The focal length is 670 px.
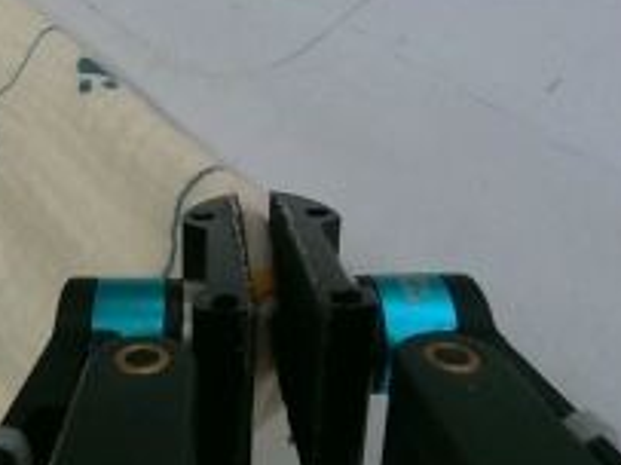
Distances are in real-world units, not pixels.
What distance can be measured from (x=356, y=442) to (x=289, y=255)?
27 mm

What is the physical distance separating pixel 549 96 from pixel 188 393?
0.127 meters

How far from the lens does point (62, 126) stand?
6.18 inches

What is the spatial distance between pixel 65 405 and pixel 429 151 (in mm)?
110

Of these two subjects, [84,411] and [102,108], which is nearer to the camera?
[84,411]

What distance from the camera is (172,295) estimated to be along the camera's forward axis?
0.279ft

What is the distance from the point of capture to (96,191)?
14.9cm

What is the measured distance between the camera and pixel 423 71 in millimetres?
171

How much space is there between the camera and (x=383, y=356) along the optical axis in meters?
0.083

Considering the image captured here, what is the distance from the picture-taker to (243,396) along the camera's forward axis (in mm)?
77

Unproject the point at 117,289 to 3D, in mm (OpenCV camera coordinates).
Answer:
(-25, 8, 84)

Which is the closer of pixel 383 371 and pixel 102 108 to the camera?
pixel 383 371

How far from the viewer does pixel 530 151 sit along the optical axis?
156mm

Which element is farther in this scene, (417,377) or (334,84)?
(334,84)

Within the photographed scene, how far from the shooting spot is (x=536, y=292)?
0.140 meters

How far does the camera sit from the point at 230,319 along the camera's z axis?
0.247 feet

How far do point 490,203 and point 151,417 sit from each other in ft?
0.353

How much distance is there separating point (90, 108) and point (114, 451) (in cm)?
11.8

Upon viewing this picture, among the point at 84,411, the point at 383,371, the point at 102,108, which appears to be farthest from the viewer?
the point at 102,108

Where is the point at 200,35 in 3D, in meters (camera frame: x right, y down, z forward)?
(-0.032, -0.056, 0.188)

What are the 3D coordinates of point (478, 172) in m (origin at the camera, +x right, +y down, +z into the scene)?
(0.036, -0.013, 0.155)

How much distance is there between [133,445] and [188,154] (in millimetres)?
88

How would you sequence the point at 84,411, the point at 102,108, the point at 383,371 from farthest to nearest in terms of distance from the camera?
the point at 102,108, the point at 383,371, the point at 84,411
